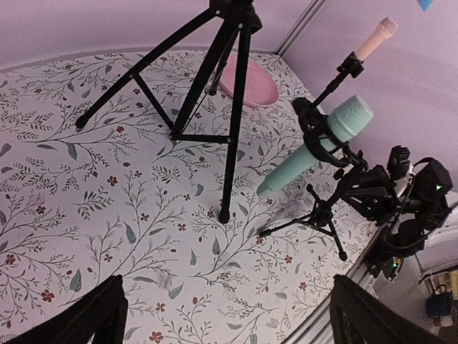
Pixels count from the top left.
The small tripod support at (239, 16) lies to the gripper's right.
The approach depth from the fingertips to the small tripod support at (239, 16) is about 0.220 m.
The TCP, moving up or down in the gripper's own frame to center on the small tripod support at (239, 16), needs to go 0.139 m up.
